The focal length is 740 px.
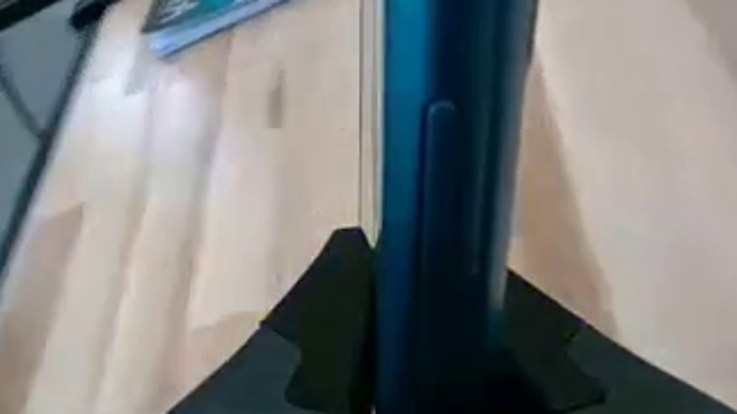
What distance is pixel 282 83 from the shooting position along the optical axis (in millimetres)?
415

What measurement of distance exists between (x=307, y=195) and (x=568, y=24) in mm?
144

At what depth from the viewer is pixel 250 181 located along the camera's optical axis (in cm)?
37.7

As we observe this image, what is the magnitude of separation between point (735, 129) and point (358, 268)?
0.223 m

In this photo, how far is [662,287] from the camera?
24.6cm

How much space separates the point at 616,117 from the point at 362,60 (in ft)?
0.486

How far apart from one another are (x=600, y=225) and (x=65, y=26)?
1.744 feet

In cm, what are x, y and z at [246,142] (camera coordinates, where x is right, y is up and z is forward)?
(-6.6, 3.5, 39.7)

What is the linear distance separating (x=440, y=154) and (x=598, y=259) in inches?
8.68

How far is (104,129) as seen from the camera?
480 millimetres

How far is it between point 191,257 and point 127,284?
0.039m

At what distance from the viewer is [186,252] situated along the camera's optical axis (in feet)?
1.200

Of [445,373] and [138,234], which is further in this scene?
[138,234]

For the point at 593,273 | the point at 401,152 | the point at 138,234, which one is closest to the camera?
the point at 401,152

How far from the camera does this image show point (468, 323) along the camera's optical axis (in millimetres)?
63

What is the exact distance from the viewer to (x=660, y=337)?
0.778ft

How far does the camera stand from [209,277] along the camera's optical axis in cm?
34.6

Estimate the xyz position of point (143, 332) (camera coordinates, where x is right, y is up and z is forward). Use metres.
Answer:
(-0.105, -0.058, 0.345)

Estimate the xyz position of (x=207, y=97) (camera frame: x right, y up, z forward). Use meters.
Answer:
(-0.098, 0.067, 0.445)

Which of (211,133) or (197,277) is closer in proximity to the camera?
(197,277)

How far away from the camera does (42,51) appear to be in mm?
623

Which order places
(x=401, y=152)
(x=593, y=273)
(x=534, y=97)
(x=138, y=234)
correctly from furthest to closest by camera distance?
1. (x=138, y=234)
2. (x=534, y=97)
3. (x=593, y=273)
4. (x=401, y=152)

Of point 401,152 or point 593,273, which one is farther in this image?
point 593,273
